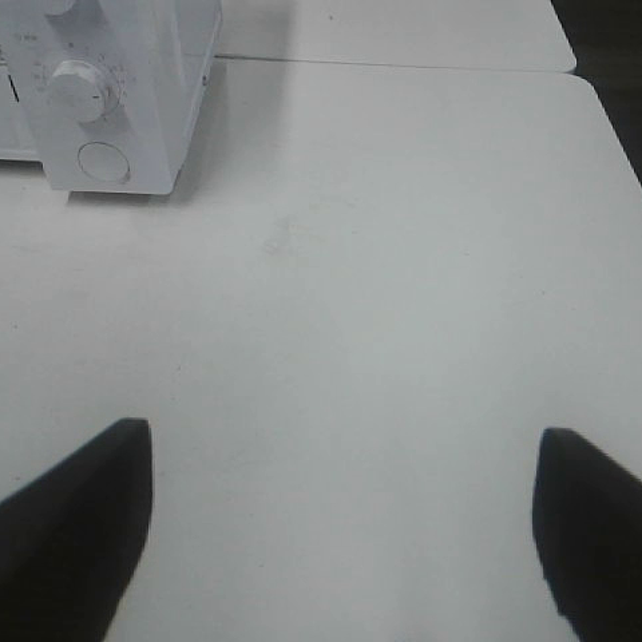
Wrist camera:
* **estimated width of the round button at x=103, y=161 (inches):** 1.4
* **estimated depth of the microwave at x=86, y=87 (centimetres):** 43.6
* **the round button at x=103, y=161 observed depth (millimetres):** 497
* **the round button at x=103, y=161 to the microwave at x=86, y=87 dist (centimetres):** 7.1
